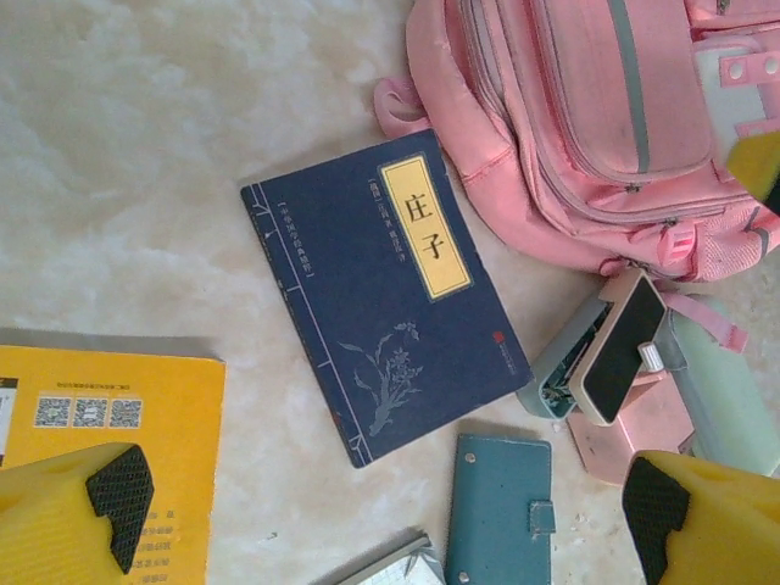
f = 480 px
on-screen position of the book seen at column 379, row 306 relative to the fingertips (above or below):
above
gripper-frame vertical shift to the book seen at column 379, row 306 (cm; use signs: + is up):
-7
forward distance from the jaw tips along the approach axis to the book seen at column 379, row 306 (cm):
20
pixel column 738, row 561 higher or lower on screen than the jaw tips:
lower
